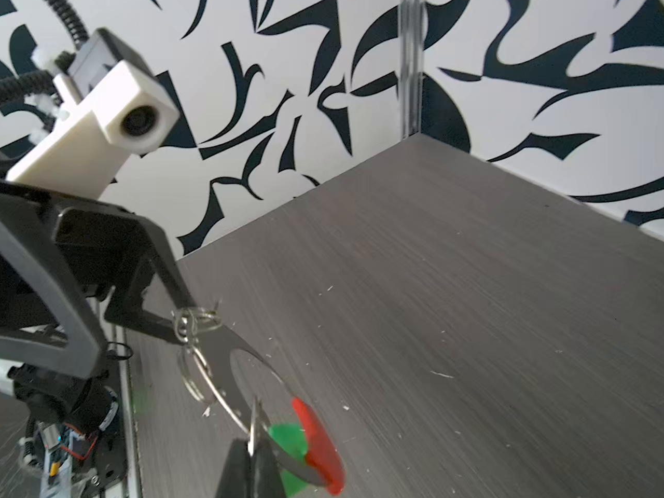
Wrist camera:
the point at [483, 462]-the point at [395, 362] closer to camera: the point at [483, 462]
farther-by the point at [373, 161] vs the point at [631, 437]: 40.3 cm
the point at [411, 351] z distance from camera: 46.7 cm
distance camera to the point at [280, 72]: 65.9 cm
depth to the point at [394, 211]: 66.4 cm
line length the point at [631, 437] to the point at [280, 72]: 65.7 cm
